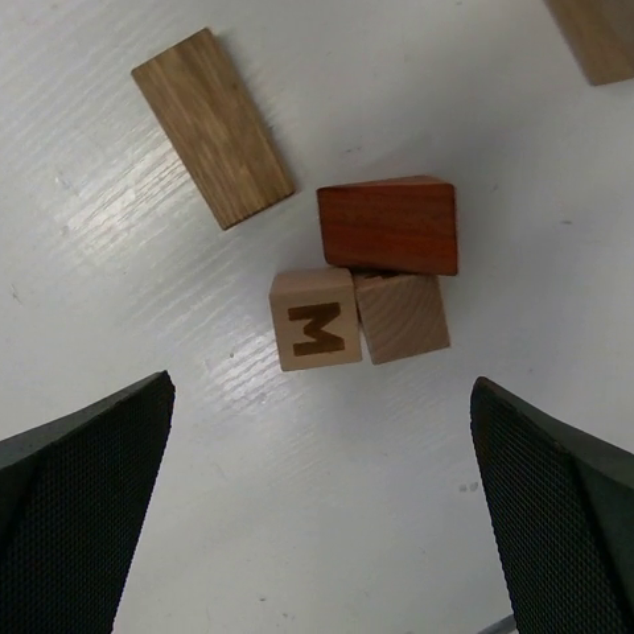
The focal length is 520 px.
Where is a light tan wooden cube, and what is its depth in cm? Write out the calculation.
Pixel: (312, 303)
Endpoints: (309, 271), (320, 366)
Size in pixels = sqrt((320 - 309)^2 + (366 - 271)^2) = 96 px
True size ≈ 3.6 cm
Depth = focal length * true size / size in pixels = 520 * 3.6 / 96 = 19.5 cm
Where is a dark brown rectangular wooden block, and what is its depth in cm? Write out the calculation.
Pixel: (192, 86)
Endpoints: (171, 49), (262, 209)
Size in pixels = sqrt((262 - 171)^2 + (209 - 49)^2) = 184 px
True size ≈ 5.8 cm
Depth = focal length * true size / size in pixels = 520 * 5.8 / 184 = 16.4 cm
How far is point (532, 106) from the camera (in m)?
0.189
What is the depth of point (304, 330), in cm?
18.1
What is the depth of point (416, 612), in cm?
26.7
